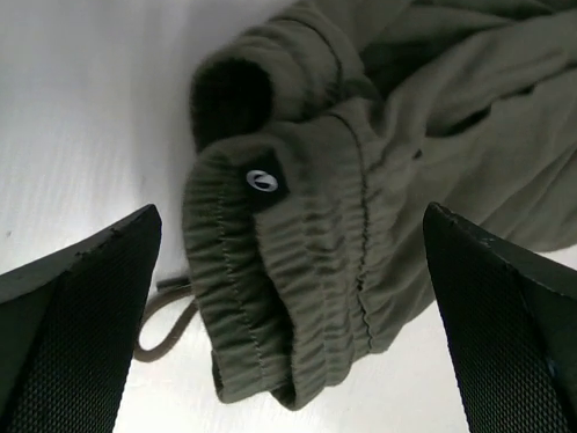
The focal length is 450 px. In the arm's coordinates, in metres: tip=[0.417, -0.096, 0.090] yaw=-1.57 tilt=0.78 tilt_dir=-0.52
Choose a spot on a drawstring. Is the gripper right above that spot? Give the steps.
Drawstring: at (172, 290)
Going straight down, the gripper lands at: (269, 199)
Offset right in the image ≈ -0.026 m
Offset up in the image ≈ -0.064 m
Image right, in the arm's axes = (cos(yaw), sin(yaw)) = (cos(-1.57), sin(-1.57)) = (0.001, -1.000)
Image up, in the arm's axes = (-sin(yaw), cos(yaw)) = (1.000, 0.001)
Move = offset right × image right + offset up × image up = -0.026 × (0.001, -1.000) + (-0.064) × (1.000, 0.001) = (-0.064, 0.026) m
New position = tip + move = (0.417, -0.096) + (-0.064, 0.026) = (0.353, -0.070) m
Distance to move = √((-0.064)² + 0.026²) = 0.069 m
Lined up (within 0.02 m)? 0.069 ≥ 0.02, so no
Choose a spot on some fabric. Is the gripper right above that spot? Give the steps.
Fabric: at (502, 104)
Going straight down, the gripper lands at: (269, 199)
Offset right in the image ≈ 0.165 m
Offset up in the image ≈ 0.022 m
Image right, in the arm's axes = (cos(yaw), sin(yaw)) = (cos(-1.57), sin(-1.57)) = (0.001, -1.000)
Image up, in the arm's axes = (-sin(yaw), cos(yaw)) = (1.000, 0.001)
Move = offset right × image right + offset up × image up = 0.165 × (0.001, -1.000) + 0.022 × (1.000, 0.001) = (0.022, -0.165) m
New position = tip + move = (0.417, -0.096) + (0.022, -0.165) = (0.439, -0.261) m
Distance to move = √(0.022² + (-0.165)²) = 0.166 m
Lined up (within 0.02 m)? 0.166 ≥ 0.02, so no
